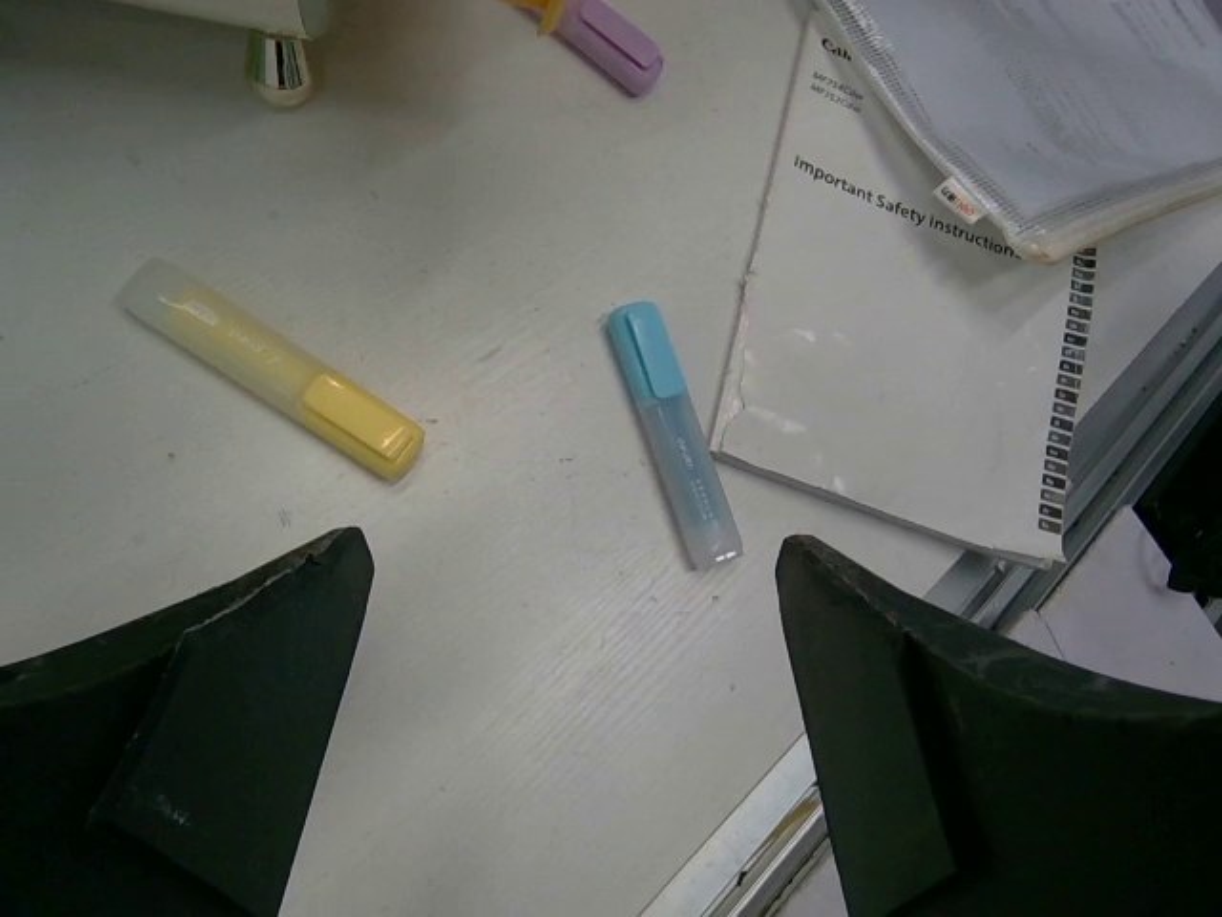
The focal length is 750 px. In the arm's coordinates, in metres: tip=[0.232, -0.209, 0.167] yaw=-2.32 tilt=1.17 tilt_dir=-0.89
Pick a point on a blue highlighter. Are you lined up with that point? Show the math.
Blue highlighter: at (674, 430)
Where the gripper would land if lowered straight down: (463, 605)
Offset right in the picture ≈ 0.083 m
Offset up in the picture ≈ 0.074 m
Picture right, in the arm's axes = (cos(yaw), sin(yaw)) = (cos(-2.32), sin(-2.32)) = (-0.681, -0.732)
Picture up, in the arm's axes = (-sin(yaw), cos(yaw)) = (0.732, -0.681)
Move = offset right × picture right + offset up × picture up = 0.083 × (-0.681, -0.732) + 0.074 × (0.732, -0.681) = (-0.002, -0.111) m
Target = tip + move = (0.232, -0.209) + (-0.002, -0.111) = (0.230, -0.320) m
Distance to move = √((-0.002)² + (-0.111)²) = 0.111 m
Lined up (within 0.02 m)? 0.111 ≥ 0.02, so no
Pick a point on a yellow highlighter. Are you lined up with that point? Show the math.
Yellow highlighter: at (268, 369)
Where the gripper would land if lowered straight down: (463, 605)
Offset right in the picture ≈ -0.077 m
Offset up in the picture ≈ 0.081 m
Picture right, in the arm's axes = (cos(yaw), sin(yaw)) = (cos(-2.32), sin(-2.32)) = (-0.681, -0.732)
Picture up, in the arm's axes = (-sin(yaw), cos(yaw)) = (0.732, -0.681)
Move = offset right × picture right + offset up × picture up = -0.077 × (-0.681, -0.732) + 0.081 × (0.732, -0.681) = (0.112, 0.001) m
Target = tip + move = (0.232, -0.209) + (0.112, 0.001) = (0.344, -0.208) m
Distance to move = √(0.112² + 0.001²) = 0.112 m
Lined up (within 0.02 m)? 0.112 ≥ 0.02, so no
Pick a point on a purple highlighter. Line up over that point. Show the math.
Purple highlighter: at (608, 33)
Where the gripper would land if lowered straight down: (463, 605)
Offset right in the picture ≈ 0.048 m
Offset up in the picture ≈ 0.259 m
Picture right, in the arm's axes = (cos(yaw), sin(yaw)) = (cos(-2.32), sin(-2.32)) = (-0.681, -0.732)
Picture up, in the arm's axes = (-sin(yaw), cos(yaw)) = (0.732, -0.681)
Move = offset right × picture right + offset up × picture up = 0.048 × (-0.681, -0.732) + 0.259 × (0.732, -0.681) = (0.157, -0.212) m
Target = tip + move = (0.232, -0.209) + (0.157, -0.212) = (0.389, -0.421) m
Distance to move = √(0.157² + (-0.212)²) = 0.264 m
Lined up before moving (within 0.02 m)? 0.264 ≥ 0.02, so no
